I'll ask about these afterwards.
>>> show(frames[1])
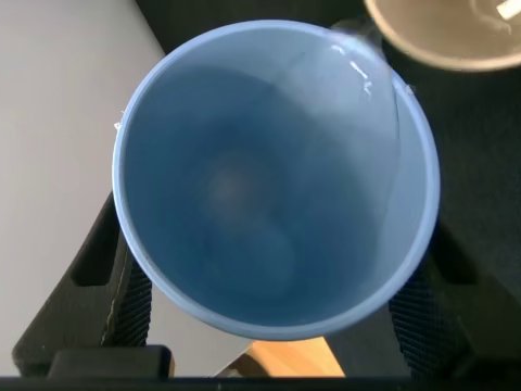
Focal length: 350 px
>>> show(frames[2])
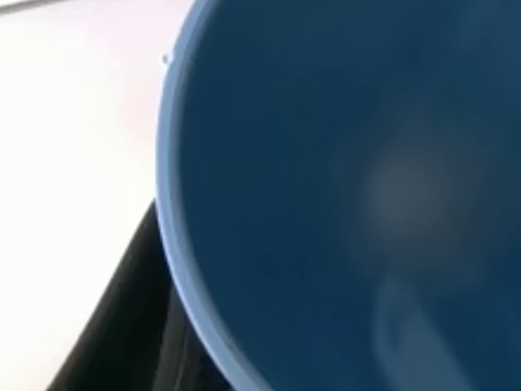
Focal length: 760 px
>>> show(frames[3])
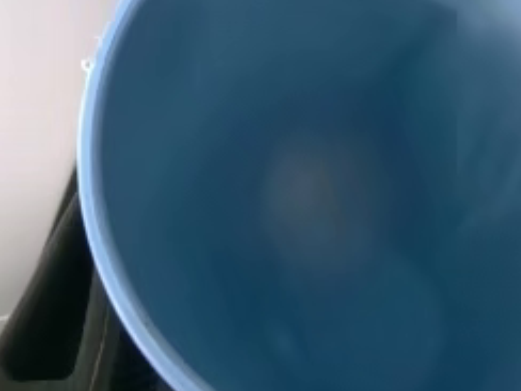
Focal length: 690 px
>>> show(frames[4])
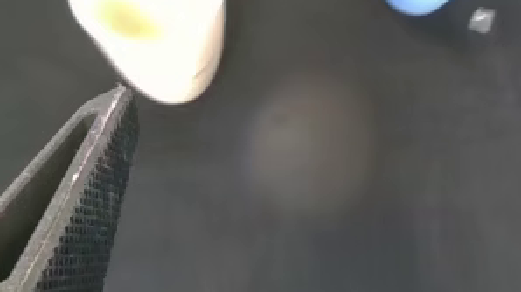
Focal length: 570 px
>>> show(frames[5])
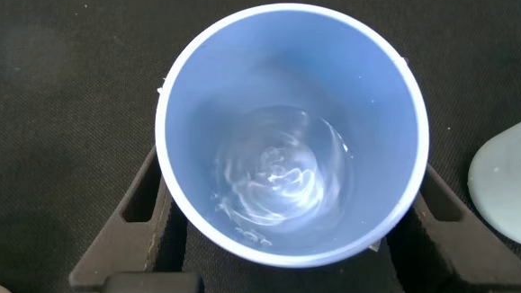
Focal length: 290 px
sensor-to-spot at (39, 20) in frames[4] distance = 41 cm
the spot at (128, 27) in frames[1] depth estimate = 39 cm
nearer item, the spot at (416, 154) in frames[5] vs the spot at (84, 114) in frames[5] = The spot at (416, 154) in frames[5]
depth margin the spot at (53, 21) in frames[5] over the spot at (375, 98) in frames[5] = 14 cm
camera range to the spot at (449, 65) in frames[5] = 20 cm
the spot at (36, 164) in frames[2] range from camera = 46 cm
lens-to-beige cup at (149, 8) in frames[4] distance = 35 cm
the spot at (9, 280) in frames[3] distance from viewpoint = 62 cm
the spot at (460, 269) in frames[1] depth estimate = 9 cm
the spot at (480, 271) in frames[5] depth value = 7 cm
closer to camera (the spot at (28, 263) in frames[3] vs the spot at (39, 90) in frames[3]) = The spot at (39, 90) in frames[3]
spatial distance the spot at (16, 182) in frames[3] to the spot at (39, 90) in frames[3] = 9 cm
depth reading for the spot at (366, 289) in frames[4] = 34 cm
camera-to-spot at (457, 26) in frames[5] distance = 22 cm
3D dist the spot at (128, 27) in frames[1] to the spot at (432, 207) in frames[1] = 41 cm
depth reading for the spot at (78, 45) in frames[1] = 35 cm
